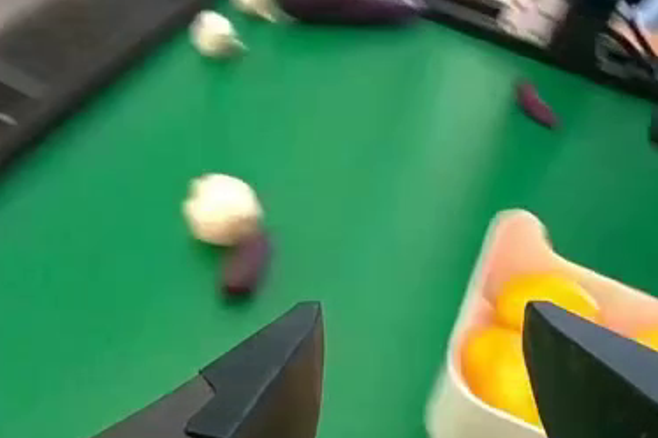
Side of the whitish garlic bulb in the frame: left.
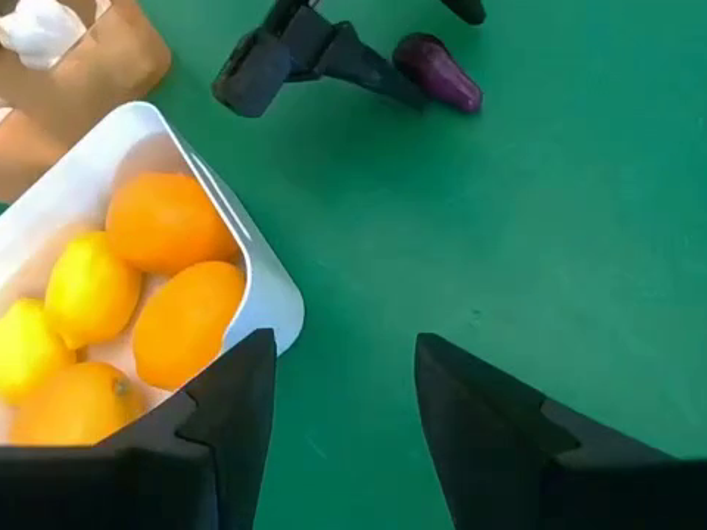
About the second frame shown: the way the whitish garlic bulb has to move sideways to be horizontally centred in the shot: right.
